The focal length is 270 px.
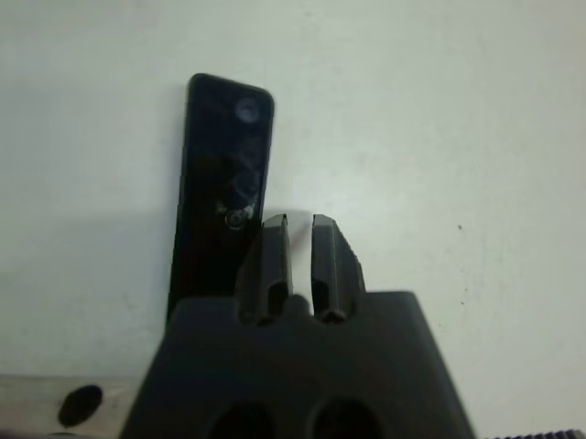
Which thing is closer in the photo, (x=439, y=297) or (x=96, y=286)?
(x=96, y=286)

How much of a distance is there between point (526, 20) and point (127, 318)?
0.24 m

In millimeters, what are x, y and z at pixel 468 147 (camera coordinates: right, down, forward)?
(87, -46, 142)

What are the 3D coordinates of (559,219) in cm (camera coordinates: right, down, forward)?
(16.6, -1.0, 17.3)

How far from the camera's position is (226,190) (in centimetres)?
10.0

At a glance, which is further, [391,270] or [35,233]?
[391,270]

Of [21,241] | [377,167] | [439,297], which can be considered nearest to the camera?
[21,241]

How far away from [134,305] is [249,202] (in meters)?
0.06

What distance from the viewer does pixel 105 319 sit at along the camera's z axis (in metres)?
0.10

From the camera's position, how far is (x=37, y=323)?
0.301 ft

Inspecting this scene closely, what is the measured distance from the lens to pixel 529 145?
0.16 m

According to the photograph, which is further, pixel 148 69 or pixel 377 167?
pixel 377 167

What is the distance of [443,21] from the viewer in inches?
4.95

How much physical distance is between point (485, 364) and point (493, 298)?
4.6cm

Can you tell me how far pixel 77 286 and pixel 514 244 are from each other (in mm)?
219

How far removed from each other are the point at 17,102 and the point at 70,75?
1.8cm

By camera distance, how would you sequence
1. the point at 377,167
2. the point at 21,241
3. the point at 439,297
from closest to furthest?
the point at 21,241
the point at 377,167
the point at 439,297

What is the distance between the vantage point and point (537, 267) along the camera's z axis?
0.568ft

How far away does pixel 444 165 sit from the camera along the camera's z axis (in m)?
0.14

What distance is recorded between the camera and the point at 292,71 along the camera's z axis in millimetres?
107

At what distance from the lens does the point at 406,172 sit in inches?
5.23

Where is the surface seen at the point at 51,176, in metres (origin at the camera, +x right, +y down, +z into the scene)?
(-0.083, -0.019, 0.088)

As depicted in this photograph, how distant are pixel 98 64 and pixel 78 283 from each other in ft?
0.24
